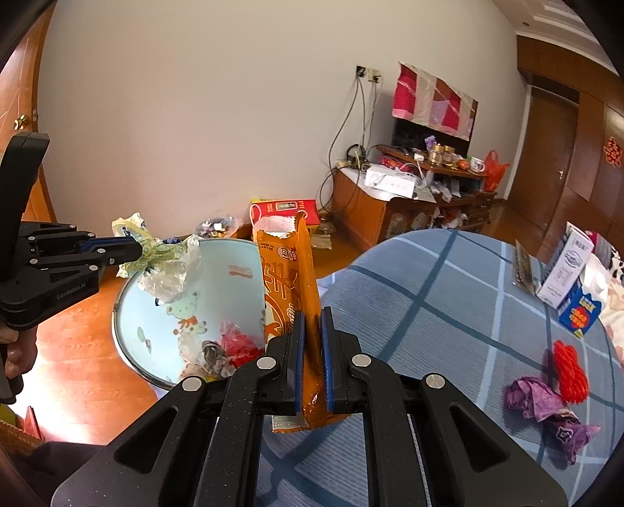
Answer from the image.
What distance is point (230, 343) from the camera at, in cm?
approximately 35.3cm
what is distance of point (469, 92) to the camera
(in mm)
approximately 1454mm
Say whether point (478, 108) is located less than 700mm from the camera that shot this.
nope
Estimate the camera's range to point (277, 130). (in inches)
approximately 45.6in
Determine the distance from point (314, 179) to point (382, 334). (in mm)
approximately 1330mm
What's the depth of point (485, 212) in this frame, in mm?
approximately 1700mm
